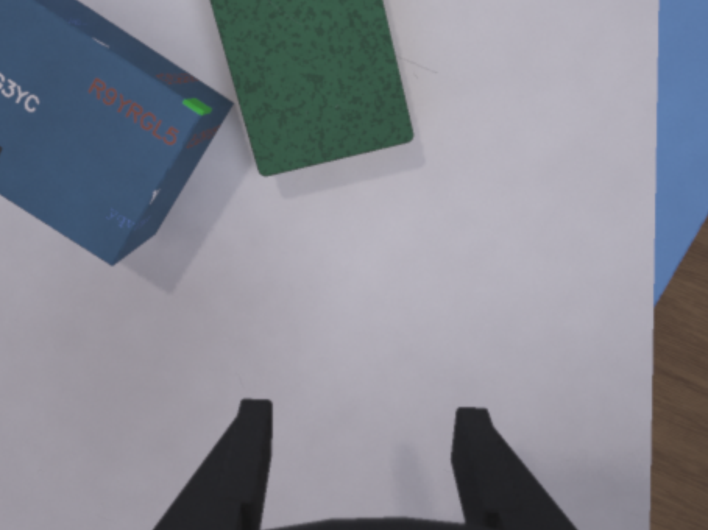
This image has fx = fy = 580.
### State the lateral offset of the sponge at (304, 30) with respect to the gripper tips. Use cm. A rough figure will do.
left: 2

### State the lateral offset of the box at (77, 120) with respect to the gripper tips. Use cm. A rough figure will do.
left: 10

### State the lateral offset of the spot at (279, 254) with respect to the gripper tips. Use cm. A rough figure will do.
left: 3

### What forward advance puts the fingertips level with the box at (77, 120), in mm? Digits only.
107

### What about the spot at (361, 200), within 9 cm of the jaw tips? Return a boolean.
false

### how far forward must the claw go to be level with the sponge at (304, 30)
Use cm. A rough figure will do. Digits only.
12

